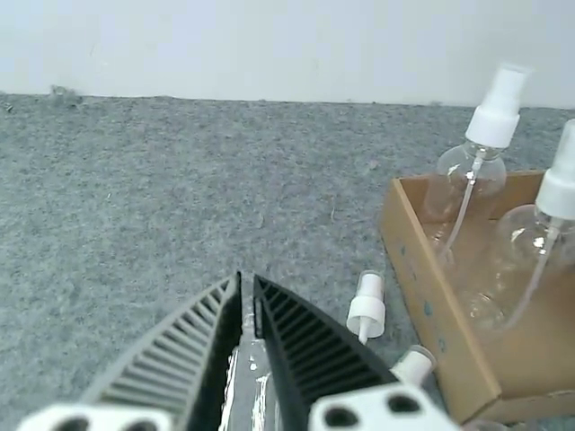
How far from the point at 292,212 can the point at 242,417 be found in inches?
7.99

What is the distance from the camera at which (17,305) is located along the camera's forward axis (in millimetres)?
332

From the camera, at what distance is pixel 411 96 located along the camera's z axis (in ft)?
1.898

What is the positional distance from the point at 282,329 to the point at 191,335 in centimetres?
2.3

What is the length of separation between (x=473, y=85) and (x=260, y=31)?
0.302m

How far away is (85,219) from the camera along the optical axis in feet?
1.294

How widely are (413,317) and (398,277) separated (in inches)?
1.60

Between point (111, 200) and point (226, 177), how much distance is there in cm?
11.9

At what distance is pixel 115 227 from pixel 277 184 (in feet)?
0.550

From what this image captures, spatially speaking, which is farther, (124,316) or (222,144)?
(222,144)

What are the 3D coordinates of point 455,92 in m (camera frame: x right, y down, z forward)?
(0.239, -0.179, 0.574)

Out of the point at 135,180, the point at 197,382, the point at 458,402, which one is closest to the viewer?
the point at 197,382

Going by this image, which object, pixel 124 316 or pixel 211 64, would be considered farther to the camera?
pixel 211 64

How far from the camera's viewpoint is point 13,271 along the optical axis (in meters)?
0.353

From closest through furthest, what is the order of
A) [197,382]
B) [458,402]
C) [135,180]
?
[197,382], [458,402], [135,180]

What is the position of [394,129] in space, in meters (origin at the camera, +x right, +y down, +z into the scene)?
(0.138, -0.113, 0.514)

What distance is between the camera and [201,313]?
10.8cm

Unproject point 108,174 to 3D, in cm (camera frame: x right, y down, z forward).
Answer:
(-19.1, -4.8, 43.6)

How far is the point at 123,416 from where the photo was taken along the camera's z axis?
0.071 meters

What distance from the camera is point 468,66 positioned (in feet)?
1.804

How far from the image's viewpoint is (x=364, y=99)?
579 millimetres

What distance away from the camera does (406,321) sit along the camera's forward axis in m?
0.339
